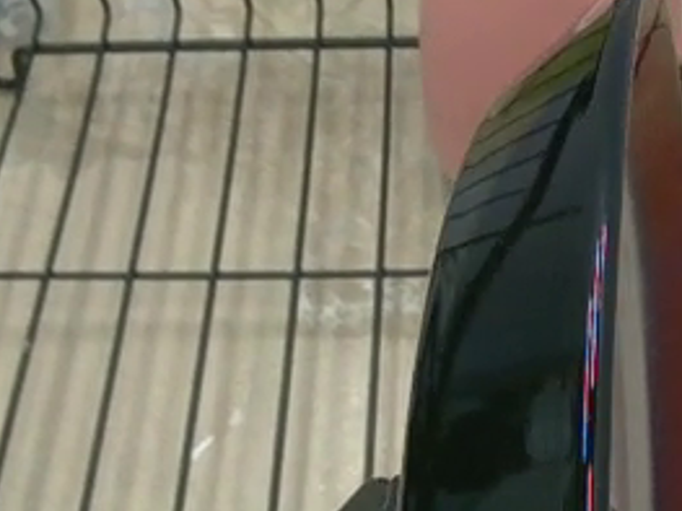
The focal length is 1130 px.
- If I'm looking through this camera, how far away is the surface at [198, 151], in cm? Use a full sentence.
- By my estimate, the surface at [198, 151] is 42.2 centimeters from the camera.
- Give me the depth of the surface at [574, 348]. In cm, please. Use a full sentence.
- The distance between the lens and the surface at [574, 348] is 10.7 centimeters.
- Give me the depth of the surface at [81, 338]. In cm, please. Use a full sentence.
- The estimated depth of the surface at [81, 338] from the camera is 38.6 centimeters.
